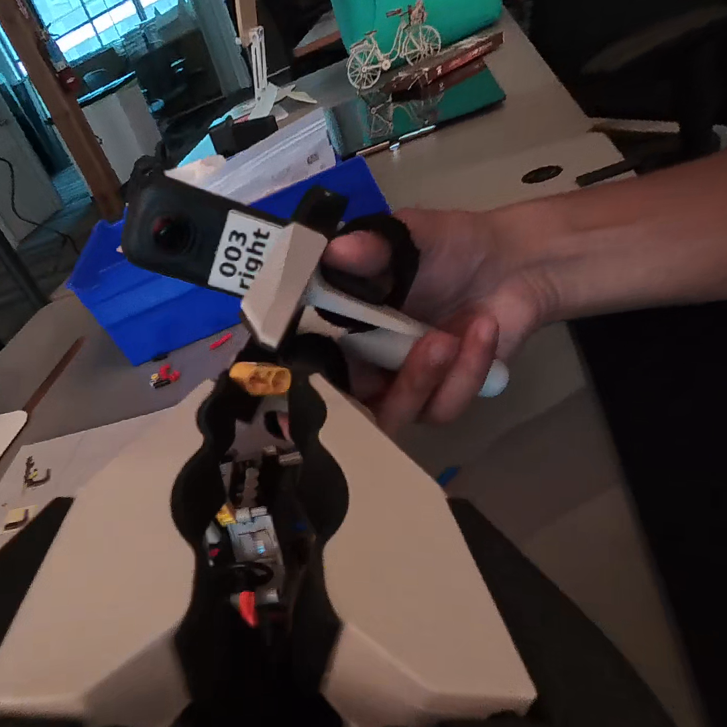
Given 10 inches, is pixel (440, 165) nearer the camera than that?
No.
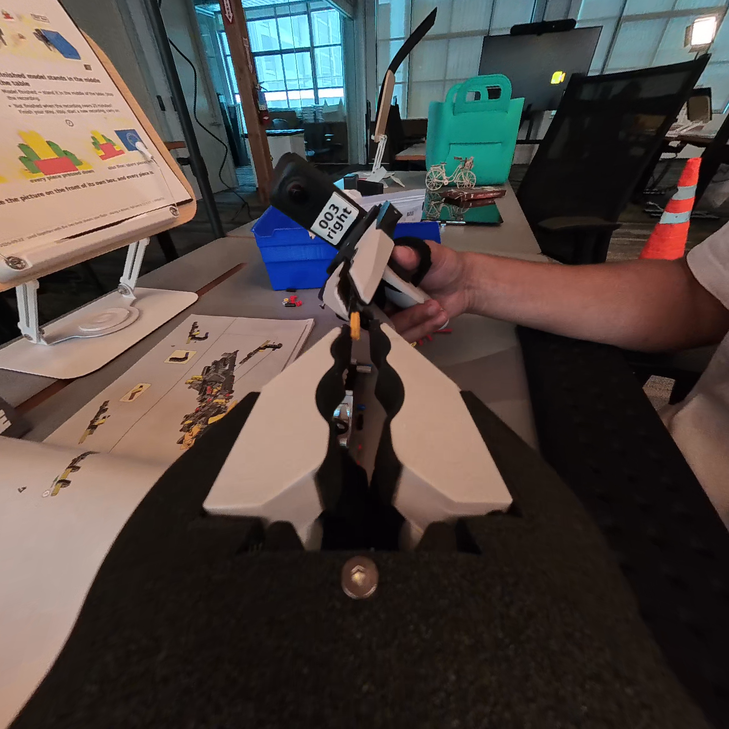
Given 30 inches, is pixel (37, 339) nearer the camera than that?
Yes.
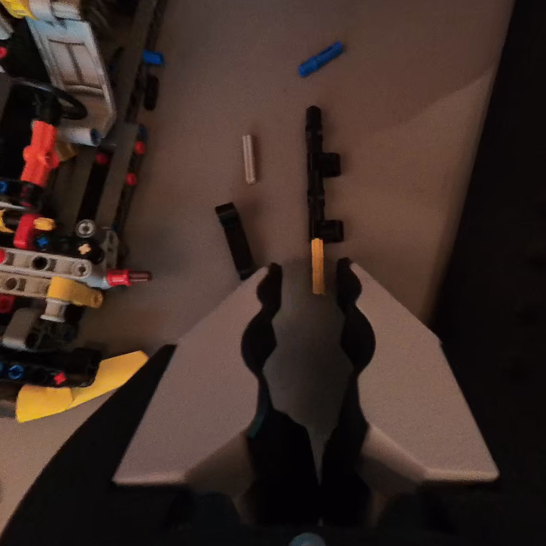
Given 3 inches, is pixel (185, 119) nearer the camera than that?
No.
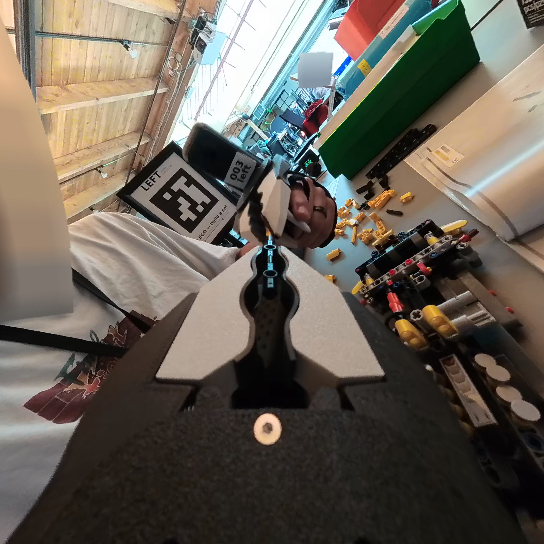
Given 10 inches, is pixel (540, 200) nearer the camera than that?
Yes.
